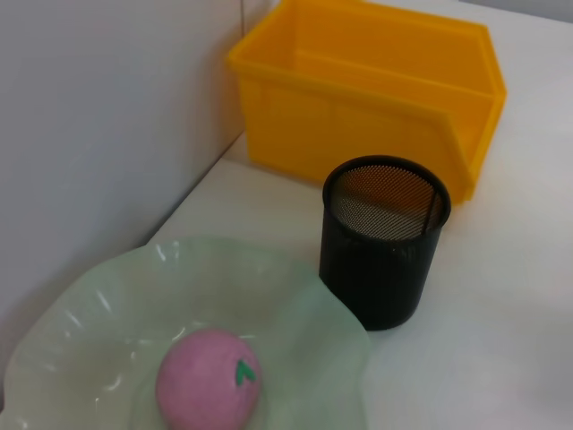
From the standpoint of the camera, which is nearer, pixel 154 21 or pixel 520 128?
pixel 154 21

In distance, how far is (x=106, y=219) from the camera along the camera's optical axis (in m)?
0.41

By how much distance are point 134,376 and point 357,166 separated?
0.21 metres

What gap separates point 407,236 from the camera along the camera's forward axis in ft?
1.32

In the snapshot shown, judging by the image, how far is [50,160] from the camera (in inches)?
13.36

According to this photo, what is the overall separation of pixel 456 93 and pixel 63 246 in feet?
1.22

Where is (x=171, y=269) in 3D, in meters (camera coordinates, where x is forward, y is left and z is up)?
(0.393, 0.078, -0.038)

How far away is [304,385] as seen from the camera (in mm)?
371

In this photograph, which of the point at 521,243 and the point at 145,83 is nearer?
the point at 145,83

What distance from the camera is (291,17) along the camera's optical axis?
528 mm

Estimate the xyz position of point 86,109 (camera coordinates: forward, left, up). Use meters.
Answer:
(0.352, 0.124, 0.069)

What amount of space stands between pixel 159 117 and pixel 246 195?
0.379 feet

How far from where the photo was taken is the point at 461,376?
381mm

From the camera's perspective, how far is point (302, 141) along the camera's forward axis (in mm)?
483

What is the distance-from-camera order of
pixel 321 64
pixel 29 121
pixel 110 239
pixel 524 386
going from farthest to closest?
pixel 321 64, pixel 110 239, pixel 524 386, pixel 29 121

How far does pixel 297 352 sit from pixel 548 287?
0.21 meters

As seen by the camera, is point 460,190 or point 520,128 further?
point 520,128

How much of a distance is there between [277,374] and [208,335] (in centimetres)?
6.5

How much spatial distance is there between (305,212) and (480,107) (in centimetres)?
19.3

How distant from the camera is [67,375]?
348mm

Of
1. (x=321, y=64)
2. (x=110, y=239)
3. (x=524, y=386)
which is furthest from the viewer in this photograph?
(x=321, y=64)

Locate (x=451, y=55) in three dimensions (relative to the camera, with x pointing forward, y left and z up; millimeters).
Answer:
(500, -156, 148)

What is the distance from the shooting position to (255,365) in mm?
346
